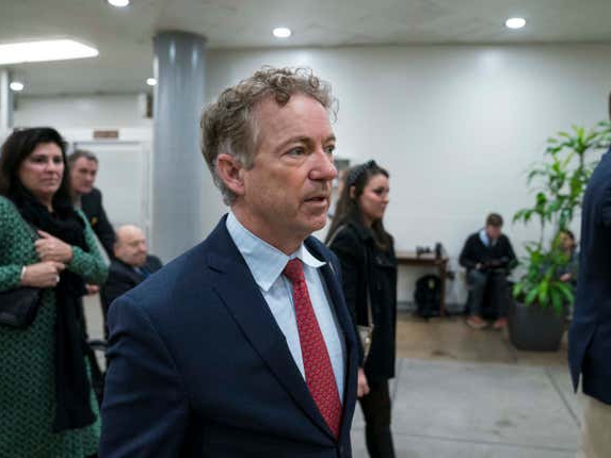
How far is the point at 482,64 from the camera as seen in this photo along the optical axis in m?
7.05

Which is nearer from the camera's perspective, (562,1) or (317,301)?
(317,301)

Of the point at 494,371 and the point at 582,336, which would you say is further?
the point at 494,371

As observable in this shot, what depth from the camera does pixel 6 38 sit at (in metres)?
7.04

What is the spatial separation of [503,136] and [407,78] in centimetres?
143

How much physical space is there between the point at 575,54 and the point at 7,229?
6913mm

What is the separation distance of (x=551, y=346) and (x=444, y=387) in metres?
1.70

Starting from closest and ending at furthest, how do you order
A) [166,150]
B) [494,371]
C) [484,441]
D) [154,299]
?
[154,299] < [484,441] < [494,371] < [166,150]

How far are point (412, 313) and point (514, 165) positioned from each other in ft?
7.53

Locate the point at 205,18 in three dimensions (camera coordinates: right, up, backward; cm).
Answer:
(-111, 234, -618)

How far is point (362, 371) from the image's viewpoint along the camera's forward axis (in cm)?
217

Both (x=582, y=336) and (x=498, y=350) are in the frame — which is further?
(x=498, y=350)

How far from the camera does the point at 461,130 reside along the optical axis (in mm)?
7145

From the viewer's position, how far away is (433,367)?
4849mm

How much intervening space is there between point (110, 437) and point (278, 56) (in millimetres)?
7026

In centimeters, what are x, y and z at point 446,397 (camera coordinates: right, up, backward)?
(104, -124, -409)

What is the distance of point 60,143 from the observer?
2189 millimetres

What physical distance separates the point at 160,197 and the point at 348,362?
5.95 meters

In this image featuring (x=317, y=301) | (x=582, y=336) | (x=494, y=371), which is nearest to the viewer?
(x=317, y=301)

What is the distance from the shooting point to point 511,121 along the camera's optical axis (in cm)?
703

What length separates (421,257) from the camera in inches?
270

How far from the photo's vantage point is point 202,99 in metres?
6.98

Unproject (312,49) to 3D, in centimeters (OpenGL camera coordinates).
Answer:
(10, 237, -734)
